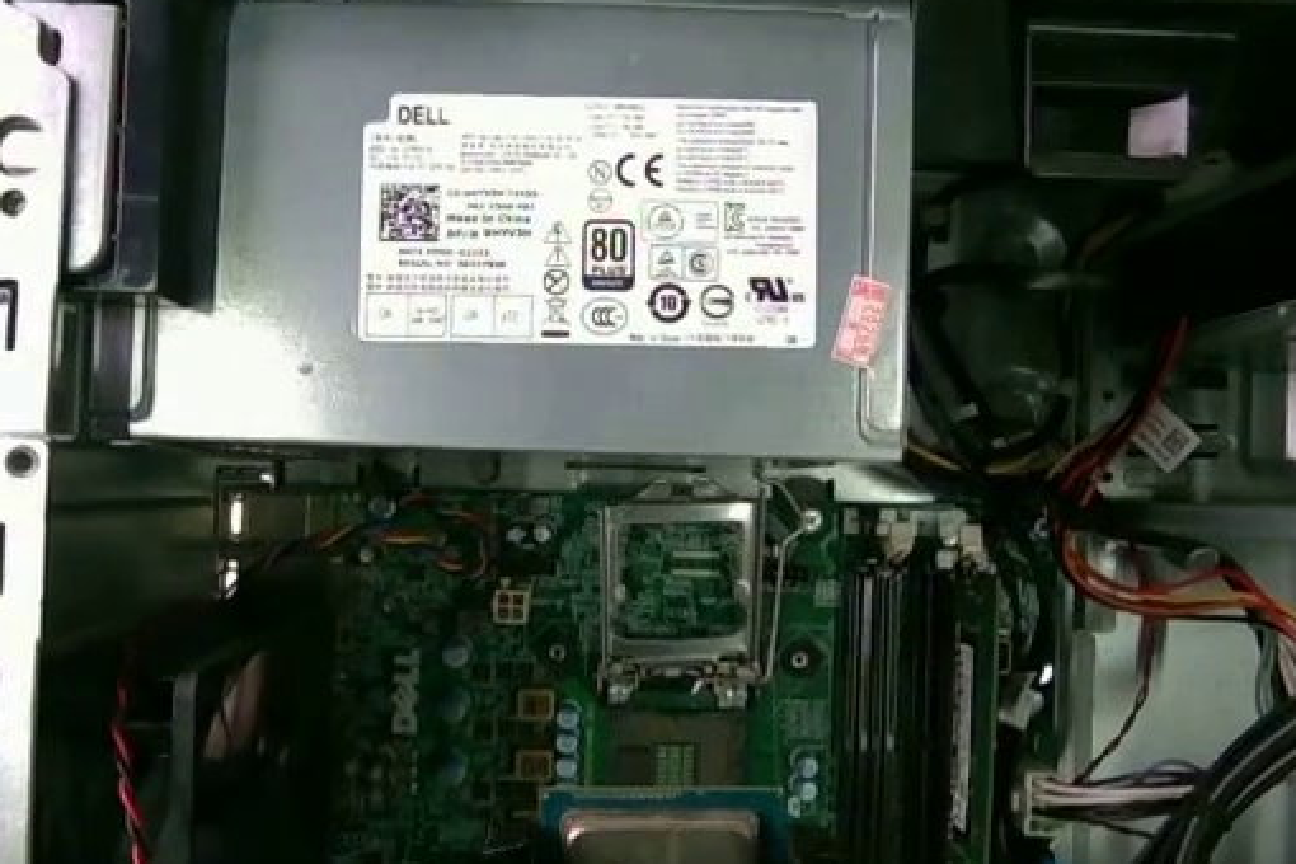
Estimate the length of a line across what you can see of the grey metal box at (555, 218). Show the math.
Actual span ≈ 11.7 cm
Edges: (221, 208), (907, 229)
Span in the image = √((907 - 221)² + (229 - 208)²) = 686 px
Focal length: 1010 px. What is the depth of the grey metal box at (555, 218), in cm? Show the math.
Distance = focal length · actual span / span in the image = 1010 · 11.7 / 686 = 17.2 cm
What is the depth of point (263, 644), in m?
0.212
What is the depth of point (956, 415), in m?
0.309
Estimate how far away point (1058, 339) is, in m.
0.310
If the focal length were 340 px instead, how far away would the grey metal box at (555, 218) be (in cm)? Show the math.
Distance = focal length · actual span / span in the image = 340 · 11.7 / 686 = 5.8 cm
